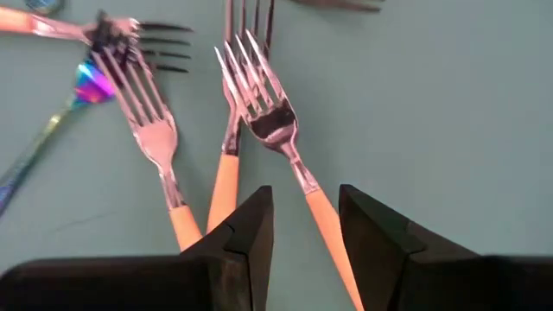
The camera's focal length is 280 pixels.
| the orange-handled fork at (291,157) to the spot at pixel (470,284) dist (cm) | 11.1 |
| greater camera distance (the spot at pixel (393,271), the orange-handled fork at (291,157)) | orange-handled fork at (291,157) |
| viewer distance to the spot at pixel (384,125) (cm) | 15.3 |
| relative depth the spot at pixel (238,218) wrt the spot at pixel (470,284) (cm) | 3.4 |
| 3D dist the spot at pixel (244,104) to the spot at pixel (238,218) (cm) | 8.1 |
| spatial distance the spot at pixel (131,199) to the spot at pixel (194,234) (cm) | 4.8 |
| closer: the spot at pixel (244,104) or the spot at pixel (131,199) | spot at pixel (244,104) |
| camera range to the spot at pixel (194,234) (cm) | 15.3 |
